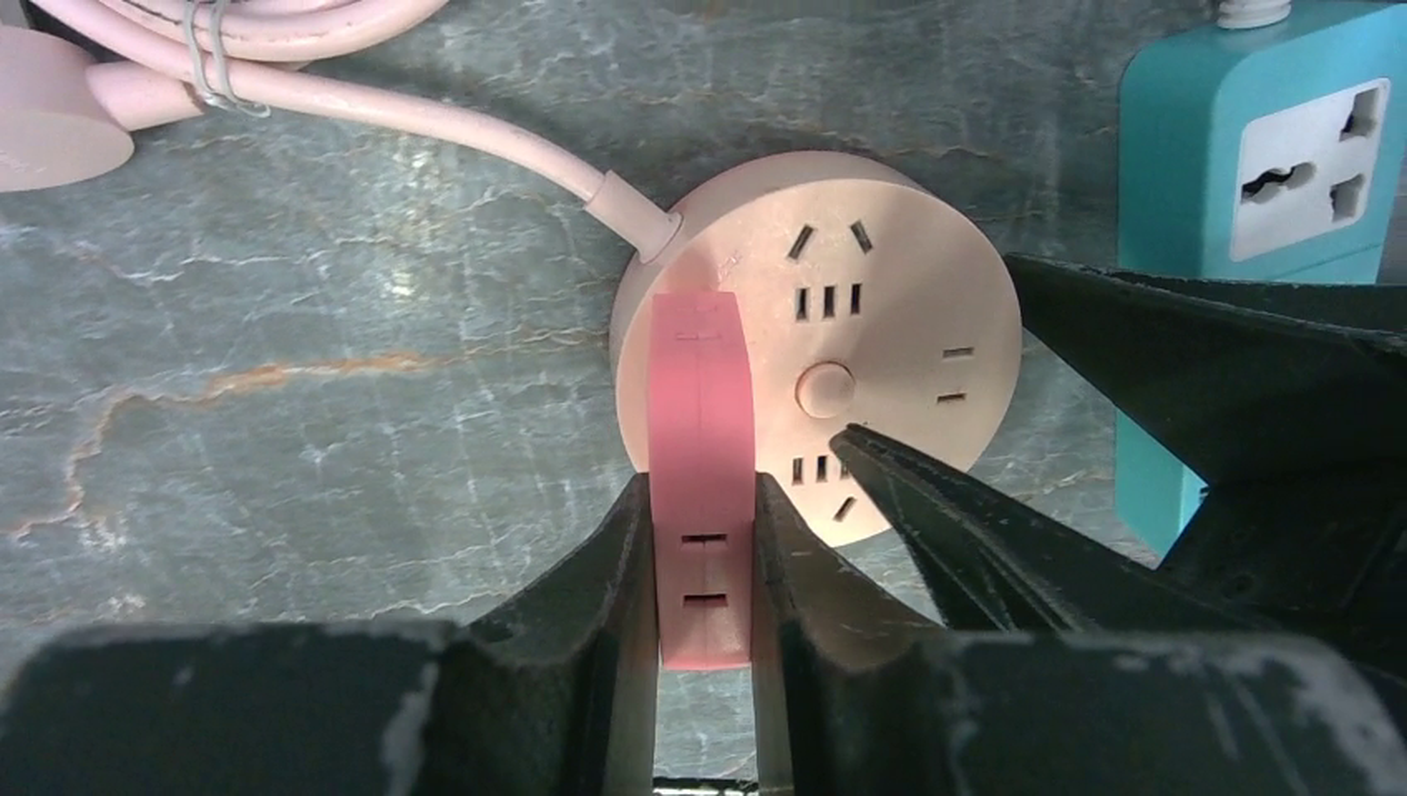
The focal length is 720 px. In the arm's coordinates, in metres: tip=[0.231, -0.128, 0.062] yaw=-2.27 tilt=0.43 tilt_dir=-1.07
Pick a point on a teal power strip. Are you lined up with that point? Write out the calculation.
Teal power strip: at (1258, 189)
Spot straight below the gripper: (674, 377)
Error right in the image ≈ 0.136 m
Error up in the image ≈ 0.051 m
Image right, in the arm's axes = (cos(yaw), sin(yaw)) = (cos(-2.27), sin(-2.27)) = (-0.644, -0.765)
Image up, in the arm's axes = (-sin(yaw), cos(yaw)) = (0.765, -0.644)
Move = error right * image right + error up * image up = 0.136 * (-0.644, -0.765) + 0.051 * (0.765, -0.644) = (-0.049, -0.137) m
New position = tip + move = (0.231, -0.128) + (-0.049, -0.137) = (0.182, -0.265) m
Distance to move = sqrt((-0.049)^2 + (-0.137)^2) = 0.145 m
Lined up (within 0.02 m)? 0.145 >= 0.02, so no
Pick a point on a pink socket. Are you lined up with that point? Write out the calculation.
Pink socket: at (701, 380)
Spot straight below the gripper: (674, 377)
Error right in the image ≈ -0.003 m
Error up in the image ≈ 0.036 m
Image right, in the arm's axes = (cos(yaw), sin(yaw)) = (cos(-2.27), sin(-2.27)) = (-0.644, -0.765)
Image up, in the arm's axes = (-sin(yaw), cos(yaw)) = (0.765, -0.644)
Move = error right * image right + error up * image up = -0.003 * (-0.644, -0.765) + 0.036 * (0.765, -0.644) = (0.029, -0.021) m
New position = tip + move = (0.231, -0.128) + (0.029, -0.021) = (0.260, -0.149) m
Distance to move = sqrt(0.029^2 + (-0.021)^2) = 0.036 m
Lined up (within 0.02 m)? 0.036 >= 0.02, so no
